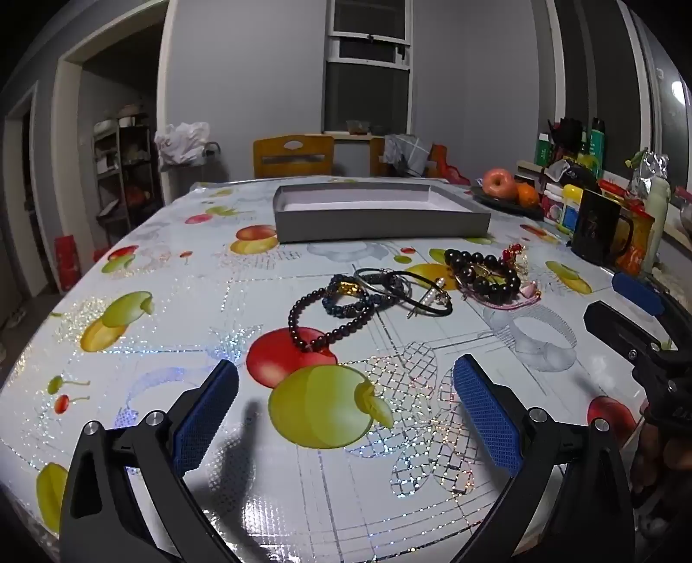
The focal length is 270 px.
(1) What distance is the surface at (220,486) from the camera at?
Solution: 7.9 cm.
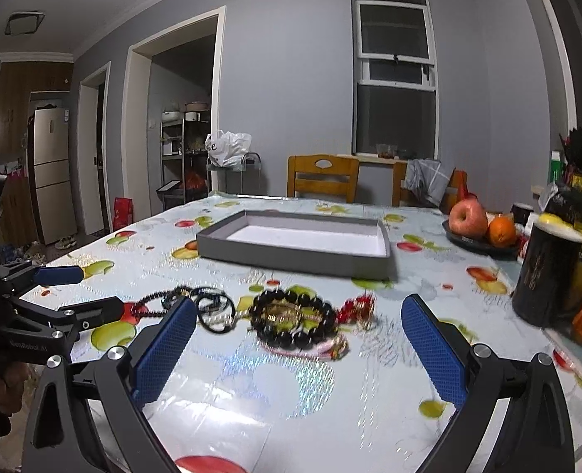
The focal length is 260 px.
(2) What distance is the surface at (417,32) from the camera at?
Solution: 110.8 cm.
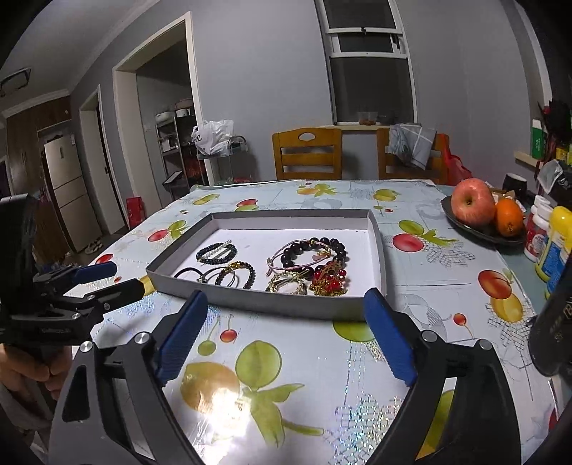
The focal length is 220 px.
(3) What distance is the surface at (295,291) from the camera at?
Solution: 24.2 cm.
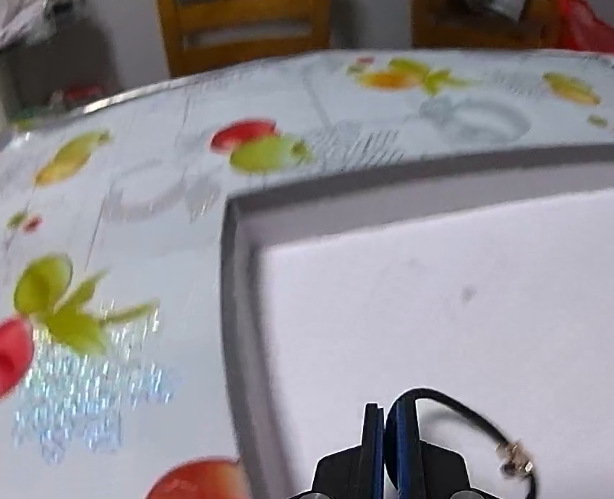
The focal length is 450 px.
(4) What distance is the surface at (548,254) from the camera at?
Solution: 20.6 cm.
